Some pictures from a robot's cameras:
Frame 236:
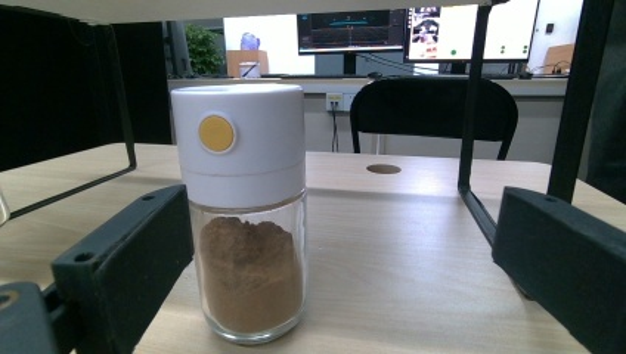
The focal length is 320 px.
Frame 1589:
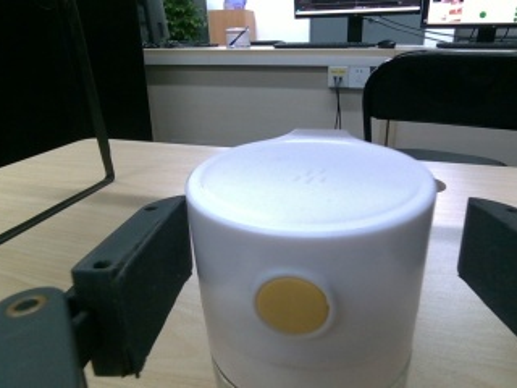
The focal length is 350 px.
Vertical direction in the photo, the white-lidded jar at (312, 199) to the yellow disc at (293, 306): down.
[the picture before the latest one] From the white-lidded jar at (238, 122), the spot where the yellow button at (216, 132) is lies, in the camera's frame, 0.9 cm left, 0.4 cm down and 0.0 cm forward.
